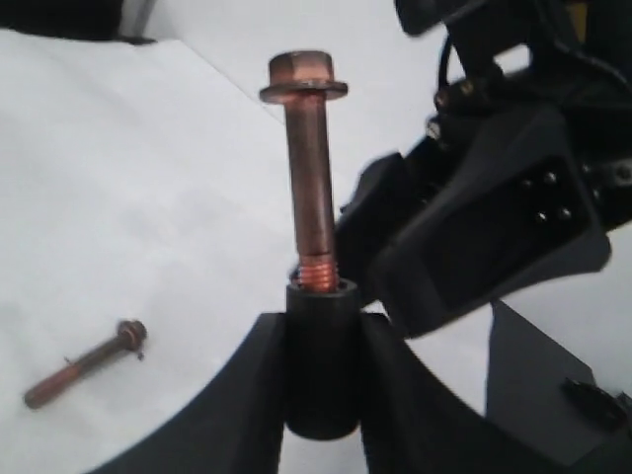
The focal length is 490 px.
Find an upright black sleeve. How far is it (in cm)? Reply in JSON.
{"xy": [322, 379], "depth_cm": 10.2}
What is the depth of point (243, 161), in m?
0.558
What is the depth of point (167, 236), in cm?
38.5
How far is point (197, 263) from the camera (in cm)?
37.9
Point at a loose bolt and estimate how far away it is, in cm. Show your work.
Pixel: (84, 361)
Endpoints: (32, 408), (143, 326)
Apparent span = √((143 - 32)² + (408 - 326)²) = 138 px
True span ≈ 7.7 cm
Depth = focal length · true span / apparent span = 490 · 7.7 / 138 = 27.3 cm
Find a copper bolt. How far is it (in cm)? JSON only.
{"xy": [307, 177], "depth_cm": 10.4}
